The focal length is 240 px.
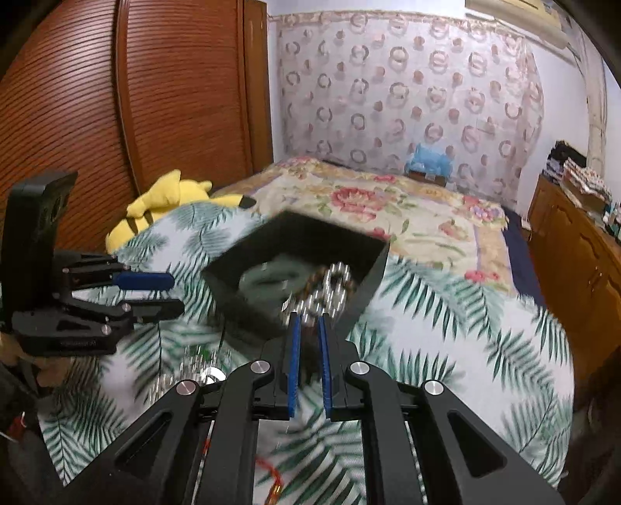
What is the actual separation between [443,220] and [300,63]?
186.3 centimetres

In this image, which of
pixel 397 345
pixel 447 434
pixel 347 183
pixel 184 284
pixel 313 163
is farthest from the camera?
pixel 313 163

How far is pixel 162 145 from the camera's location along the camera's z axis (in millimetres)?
796

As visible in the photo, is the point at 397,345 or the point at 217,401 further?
the point at 397,345

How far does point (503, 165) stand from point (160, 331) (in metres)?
2.16

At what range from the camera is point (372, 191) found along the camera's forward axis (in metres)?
1.14

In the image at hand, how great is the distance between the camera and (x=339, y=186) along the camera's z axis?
1.19 metres

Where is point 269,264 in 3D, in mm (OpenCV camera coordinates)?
(-46, 2, 279)

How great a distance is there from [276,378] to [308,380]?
0.11 m

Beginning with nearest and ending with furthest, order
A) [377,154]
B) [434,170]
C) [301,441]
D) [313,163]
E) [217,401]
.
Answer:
[217,401]
[301,441]
[313,163]
[434,170]
[377,154]

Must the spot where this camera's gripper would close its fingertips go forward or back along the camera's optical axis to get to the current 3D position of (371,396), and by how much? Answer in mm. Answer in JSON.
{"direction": "back", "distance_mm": 65}

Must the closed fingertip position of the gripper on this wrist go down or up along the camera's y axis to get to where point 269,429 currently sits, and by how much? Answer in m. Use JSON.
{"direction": "down", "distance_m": 0.087}

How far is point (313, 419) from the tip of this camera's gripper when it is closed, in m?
0.08

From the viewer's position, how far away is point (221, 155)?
1.13 meters

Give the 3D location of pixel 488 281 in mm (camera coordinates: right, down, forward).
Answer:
(588, 60, 619)

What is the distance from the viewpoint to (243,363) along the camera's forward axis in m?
0.19

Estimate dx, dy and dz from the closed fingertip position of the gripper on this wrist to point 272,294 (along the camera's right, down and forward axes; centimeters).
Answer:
(-3.4, -0.8, 8.1)

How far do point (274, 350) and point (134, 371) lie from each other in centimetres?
19.3

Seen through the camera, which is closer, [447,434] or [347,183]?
[447,434]

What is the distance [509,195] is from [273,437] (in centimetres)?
216.3

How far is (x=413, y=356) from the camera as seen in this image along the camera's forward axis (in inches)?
7.25

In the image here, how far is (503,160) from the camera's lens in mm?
1272

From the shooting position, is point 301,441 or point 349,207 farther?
point 349,207

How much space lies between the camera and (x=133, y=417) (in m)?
0.14

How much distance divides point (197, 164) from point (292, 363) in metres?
1.19

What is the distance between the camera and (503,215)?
933 millimetres

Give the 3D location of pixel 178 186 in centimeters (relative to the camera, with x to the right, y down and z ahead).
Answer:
(-40.9, -23.8, 64.4)
